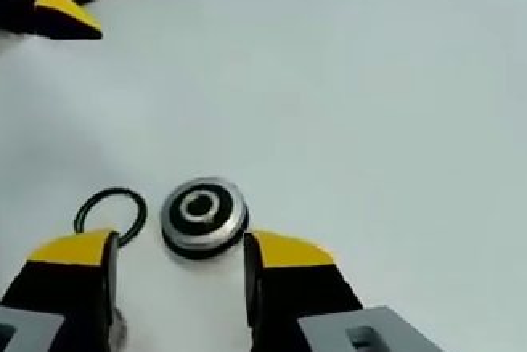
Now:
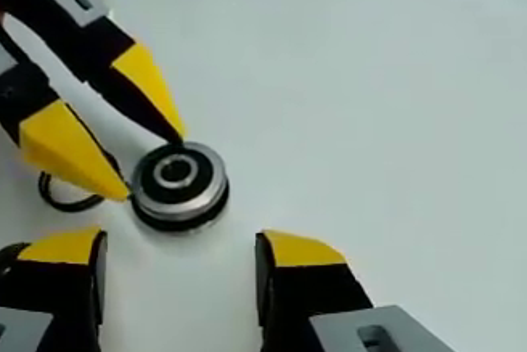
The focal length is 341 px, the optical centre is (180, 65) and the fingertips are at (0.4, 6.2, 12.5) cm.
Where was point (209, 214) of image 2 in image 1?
[232, 241]
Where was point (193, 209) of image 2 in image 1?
[217, 238]
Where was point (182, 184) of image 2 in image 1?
[206, 217]
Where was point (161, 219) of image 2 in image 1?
[189, 249]
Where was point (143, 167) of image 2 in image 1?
[170, 204]
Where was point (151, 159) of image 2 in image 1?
[177, 196]
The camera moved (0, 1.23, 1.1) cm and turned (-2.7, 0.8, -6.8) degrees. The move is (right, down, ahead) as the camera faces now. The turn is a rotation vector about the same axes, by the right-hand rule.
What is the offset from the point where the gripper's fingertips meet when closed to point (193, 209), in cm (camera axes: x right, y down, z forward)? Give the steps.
In image 1: (217, 238)
Lens distortion: too large to triangulate
Estimated depth ≈ 12.8 cm
Right of the camera ≈ 0.5 cm
Down from the camera ≈ 5.8 cm
From the fingertips = (right, down, depth) − fingertips = (0.5, 5.8, 12.8) − (0.4, 6.2, 12.5) = (0.1, -0.4, 0.3) cm
Between the fingers? yes
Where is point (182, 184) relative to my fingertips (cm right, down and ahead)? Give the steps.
In image 1: (206, 217)
Lens distortion: too large to triangulate
Estimated depth ≈ 13.6 cm
Right of the camera ≈ 0.1 cm
Down from the camera ≈ 4.9 cm
From the fingertips = (right, down, depth) − fingertips = (0.1, 4.9, 13.6) − (0.4, 6.2, 12.5) = (-0.3, -1.3, 1.1) cm
Between the fingers? maybe
